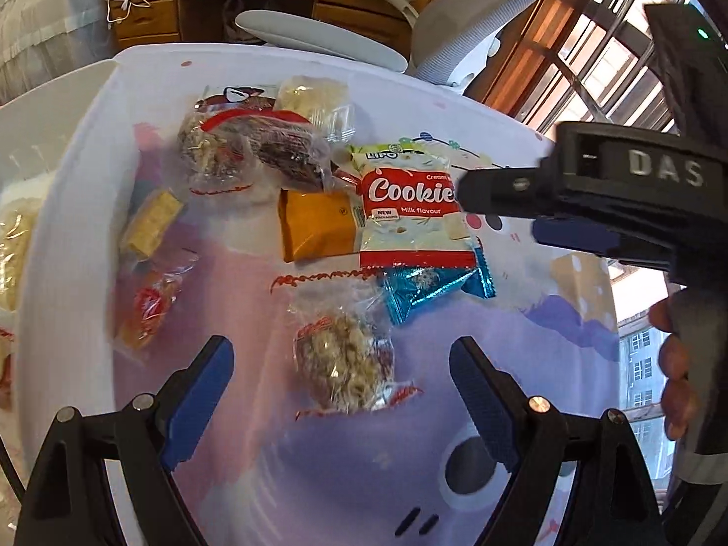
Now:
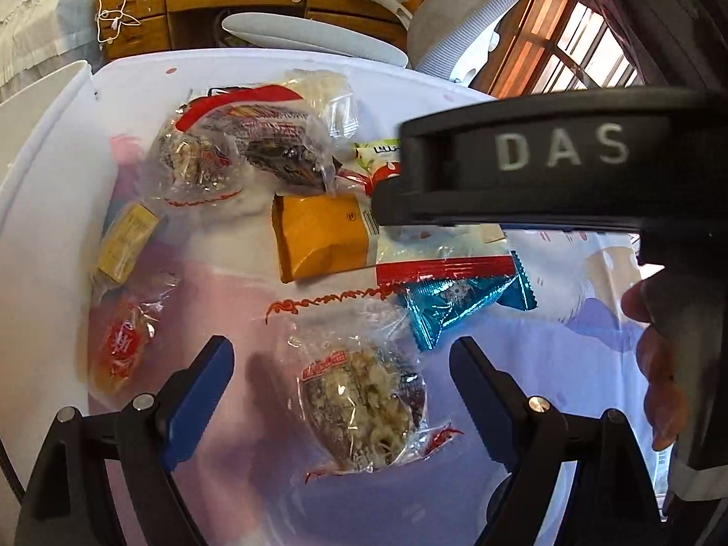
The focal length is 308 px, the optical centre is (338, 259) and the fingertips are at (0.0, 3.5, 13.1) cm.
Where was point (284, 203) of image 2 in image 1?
[288, 197]
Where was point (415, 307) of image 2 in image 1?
[390, 288]
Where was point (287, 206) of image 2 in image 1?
[290, 199]
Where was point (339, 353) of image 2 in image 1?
[327, 318]
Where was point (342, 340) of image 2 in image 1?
[330, 309]
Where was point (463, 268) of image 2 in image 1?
[432, 259]
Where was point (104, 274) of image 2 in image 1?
[137, 249]
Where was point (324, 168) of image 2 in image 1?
[323, 170]
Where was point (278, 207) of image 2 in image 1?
[283, 200]
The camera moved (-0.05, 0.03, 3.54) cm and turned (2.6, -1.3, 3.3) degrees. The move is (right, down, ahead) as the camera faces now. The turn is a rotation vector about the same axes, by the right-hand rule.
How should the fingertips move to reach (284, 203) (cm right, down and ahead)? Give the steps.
In image 1: (288, 197)
Lens distortion: small
Corrected for the turn = (288, 197) rotated by (-2.6, 1.3, -3.3) degrees = (292, 214)
Parallax in y = 214 - 203 = 11 px
Pixels from centre = 214 - 259 = -45 px
Depth = (focal length * move down - pixels from centre * move ahead) / parallax = (308 * 0.03 - (-45) * 3.54) / 11 = (9.24 - (-159.3)) / 11 = 168.54 / 11 = 15.3 cm
Right of the camera = (x - centre x) * depth / focal length = (284 - 338) * 15.3 / 308 = -2.7 cm
Down from the camera = (y - centre y) * depth / focal length = (203 - 259) * 15.3 / 308 = -2.8 cm
From the fingertips = (right, down, depth) - fingertips = (-2.7, -2.8, 15.3) - (0.0, 3.5, 13.1) = (-2.7, -6.3, 2.2) cm
If I closed now, would that point be between the fingertips? no
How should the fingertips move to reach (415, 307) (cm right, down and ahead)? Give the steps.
In image 1: (390, 288)
Lens distortion: too large to triangulate
Depth by eye ≈ 13.8 cm
Right of the camera ≈ 3.5 cm
Down from the camera ≈ 2.3 cm
From the fingertips = (right, down, depth) - fingertips = (3.5, 2.3, 13.8) - (0.0, 3.5, 13.1) = (3.5, -1.2, 0.7) cm
If I closed now, would that point be between the fingertips? maybe
